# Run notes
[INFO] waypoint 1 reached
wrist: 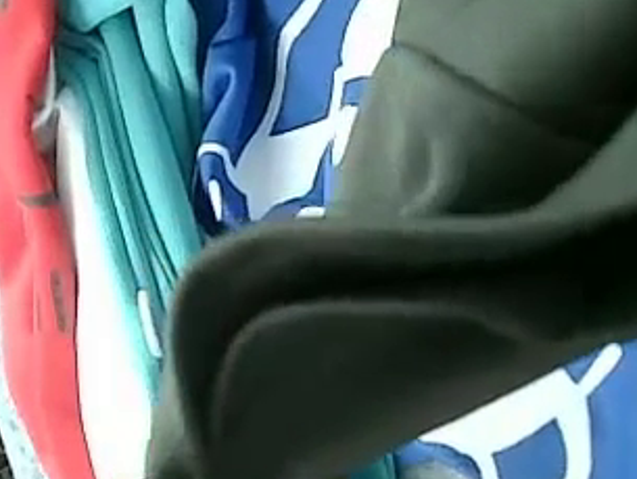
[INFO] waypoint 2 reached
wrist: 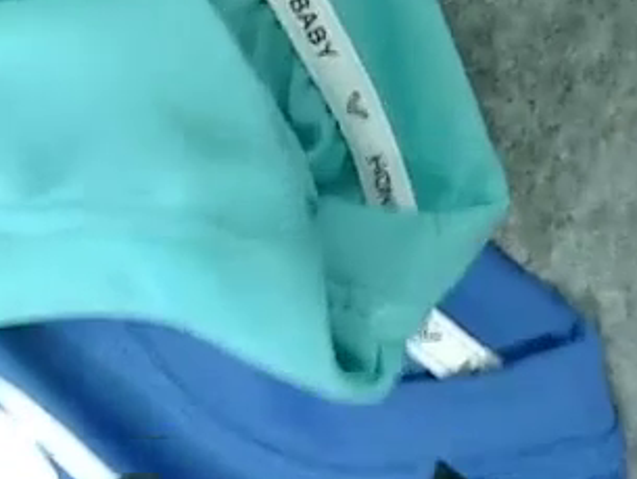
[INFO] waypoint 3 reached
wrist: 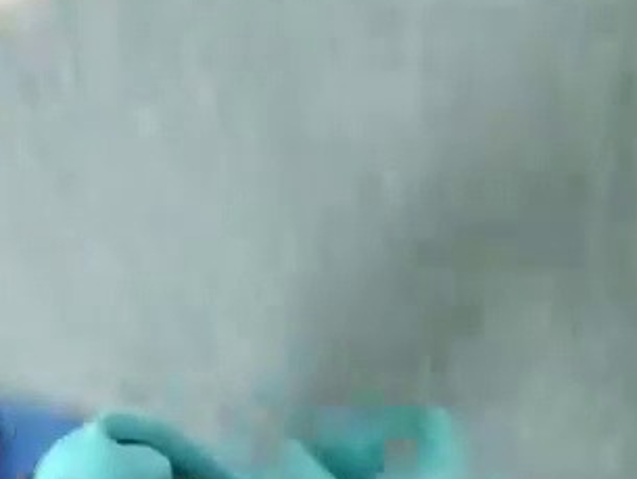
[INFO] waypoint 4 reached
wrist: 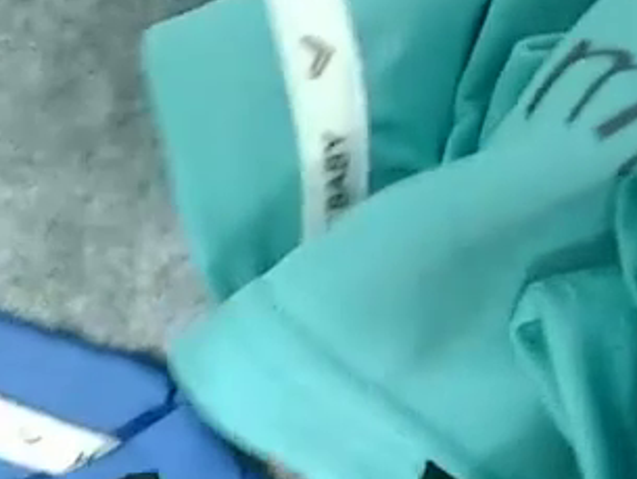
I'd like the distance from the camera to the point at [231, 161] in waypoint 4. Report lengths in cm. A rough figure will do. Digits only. 13
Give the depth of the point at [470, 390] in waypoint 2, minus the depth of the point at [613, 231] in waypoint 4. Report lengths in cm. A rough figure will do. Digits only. 6
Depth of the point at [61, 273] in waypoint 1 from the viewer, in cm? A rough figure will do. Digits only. 23
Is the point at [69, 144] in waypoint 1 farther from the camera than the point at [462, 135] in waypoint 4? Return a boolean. true
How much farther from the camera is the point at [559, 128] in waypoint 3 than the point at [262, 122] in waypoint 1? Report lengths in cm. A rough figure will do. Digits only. 10
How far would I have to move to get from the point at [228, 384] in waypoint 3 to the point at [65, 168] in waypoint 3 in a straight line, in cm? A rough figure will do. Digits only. 12
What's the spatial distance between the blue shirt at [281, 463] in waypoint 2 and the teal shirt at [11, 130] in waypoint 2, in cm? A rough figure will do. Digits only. 9
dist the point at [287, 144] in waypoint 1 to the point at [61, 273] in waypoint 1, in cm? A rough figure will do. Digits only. 6
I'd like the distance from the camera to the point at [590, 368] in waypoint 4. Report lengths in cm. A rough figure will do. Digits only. 13
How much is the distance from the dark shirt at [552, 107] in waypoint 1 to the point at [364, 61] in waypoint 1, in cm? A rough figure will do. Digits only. 9
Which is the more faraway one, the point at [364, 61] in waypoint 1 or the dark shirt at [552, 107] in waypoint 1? point at [364, 61] in waypoint 1
